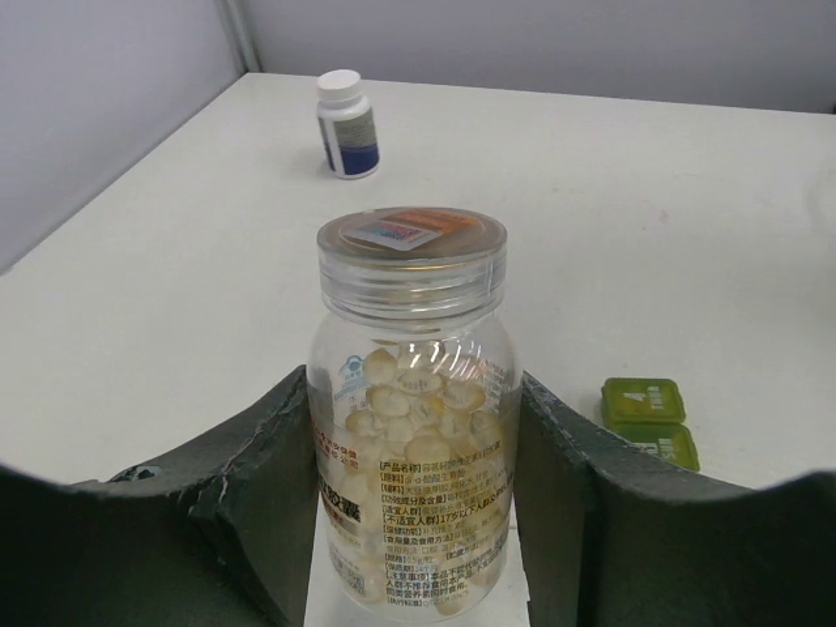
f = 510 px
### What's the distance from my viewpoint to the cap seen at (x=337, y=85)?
43.6 cm

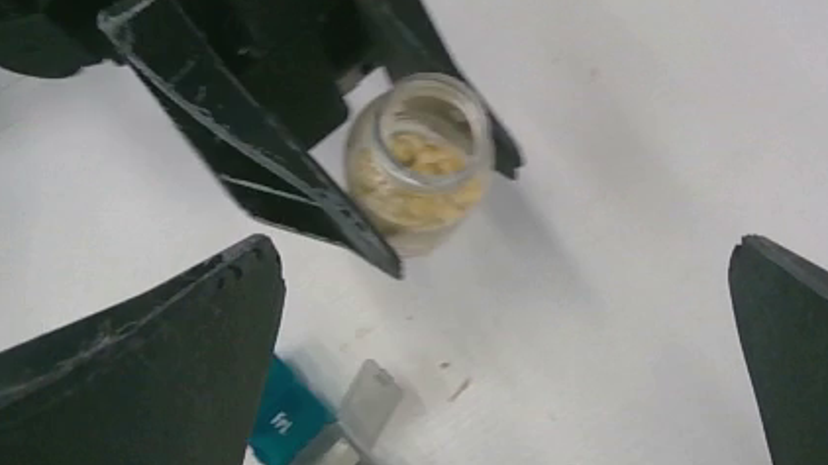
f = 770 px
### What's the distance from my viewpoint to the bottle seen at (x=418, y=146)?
24.8 cm

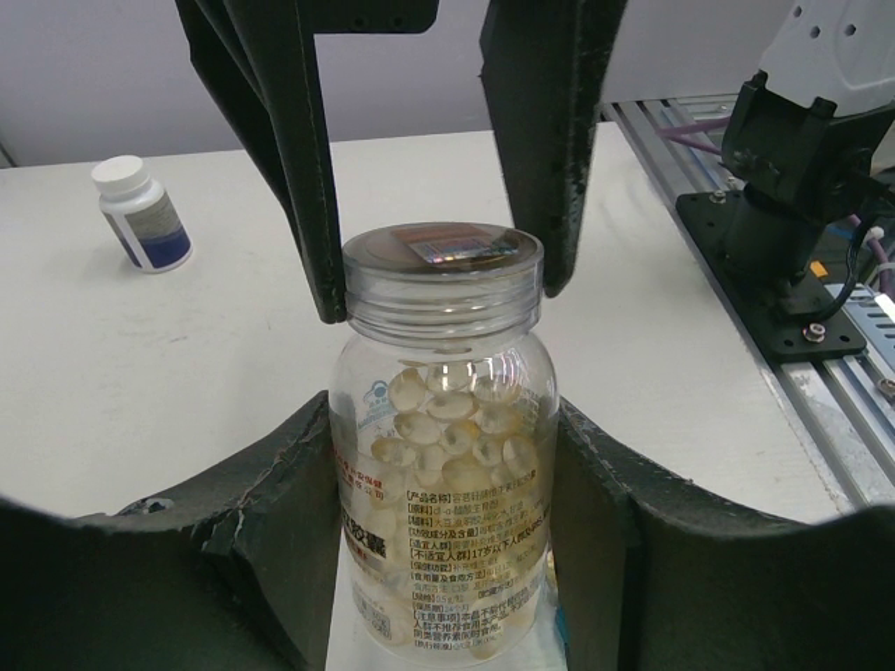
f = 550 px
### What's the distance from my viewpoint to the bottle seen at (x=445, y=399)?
10.0 cm

